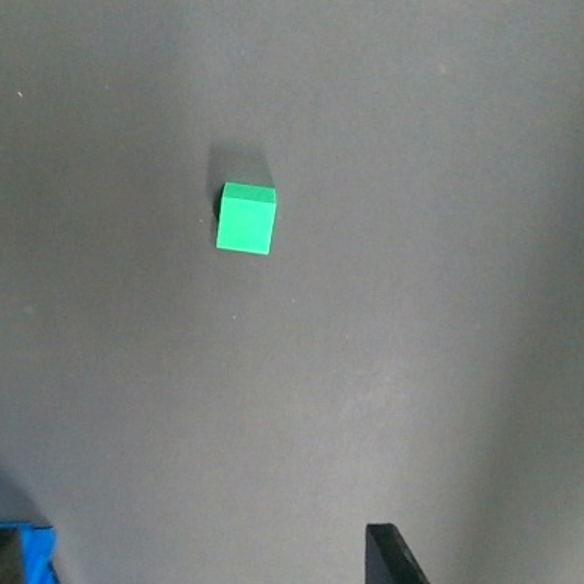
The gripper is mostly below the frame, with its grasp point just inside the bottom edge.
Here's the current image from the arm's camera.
### Let me know the depth of the green cube at <247, 217>. (Unit: m)
About 0.382 m from the camera.

### Does the green cube at <247, 217> lie on the left-hand or right-hand side of the gripper?
Right, that's it.

### Estimate the vertical offset, in the end effector's frame, from the end-effector axis to the green cube at <247, 217>. (Unit: m)
You need 0.124 m up.

